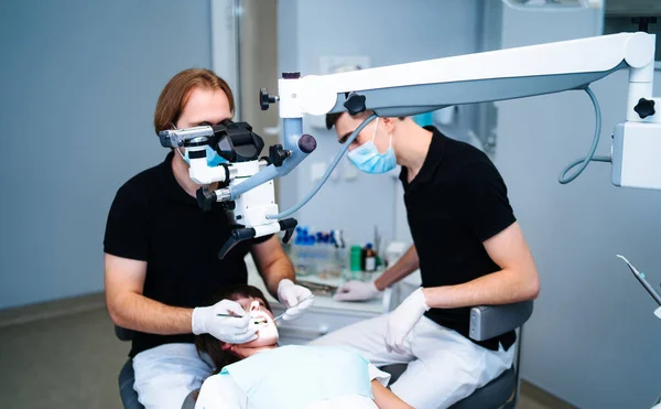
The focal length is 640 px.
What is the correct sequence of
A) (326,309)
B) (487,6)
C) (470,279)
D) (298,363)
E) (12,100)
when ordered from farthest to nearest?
(12,100) > (487,6) > (326,309) > (470,279) > (298,363)

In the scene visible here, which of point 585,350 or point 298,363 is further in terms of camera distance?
point 585,350

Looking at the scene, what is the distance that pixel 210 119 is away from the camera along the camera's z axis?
5.50 ft

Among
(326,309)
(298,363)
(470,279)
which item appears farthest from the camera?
(326,309)

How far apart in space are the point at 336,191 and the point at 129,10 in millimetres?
1691

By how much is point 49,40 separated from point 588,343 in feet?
9.81

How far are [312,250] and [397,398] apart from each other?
1.10 m

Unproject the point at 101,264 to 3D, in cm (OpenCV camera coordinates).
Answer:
(-135, 35, 376)

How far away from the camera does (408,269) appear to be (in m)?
2.14

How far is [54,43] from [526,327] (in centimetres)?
276

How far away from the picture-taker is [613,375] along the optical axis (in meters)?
2.33

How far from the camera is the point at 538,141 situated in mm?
2512

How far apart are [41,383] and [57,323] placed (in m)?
0.70

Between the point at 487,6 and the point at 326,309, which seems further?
the point at 487,6

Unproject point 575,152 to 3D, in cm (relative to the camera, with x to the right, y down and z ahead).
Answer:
(92, -19, 238)

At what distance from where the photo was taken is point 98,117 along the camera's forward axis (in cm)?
354

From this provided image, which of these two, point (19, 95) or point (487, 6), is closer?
point (487, 6)

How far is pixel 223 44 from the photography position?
3.64 meters

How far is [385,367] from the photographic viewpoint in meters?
1.91

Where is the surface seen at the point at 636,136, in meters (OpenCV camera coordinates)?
(0.51, -0.11, 1.05)

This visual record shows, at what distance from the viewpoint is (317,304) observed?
7.45 feet

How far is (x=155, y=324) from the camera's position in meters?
1.67

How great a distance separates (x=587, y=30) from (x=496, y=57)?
1369 millimetres
